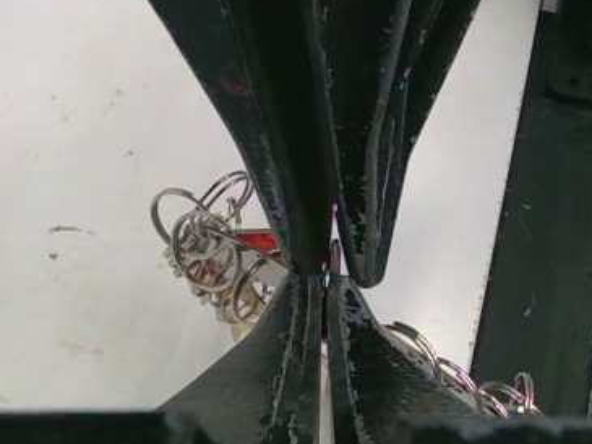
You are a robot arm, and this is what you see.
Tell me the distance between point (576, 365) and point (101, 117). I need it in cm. 30.0 cm or so.
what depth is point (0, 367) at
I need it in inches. Depth: 14.8 in.
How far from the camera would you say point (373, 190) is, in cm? Approximately 13.1 cm.
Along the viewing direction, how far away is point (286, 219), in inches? Approximately 5.4 in.
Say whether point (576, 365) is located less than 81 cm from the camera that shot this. Yes.
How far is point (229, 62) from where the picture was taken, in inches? 4.5 in.
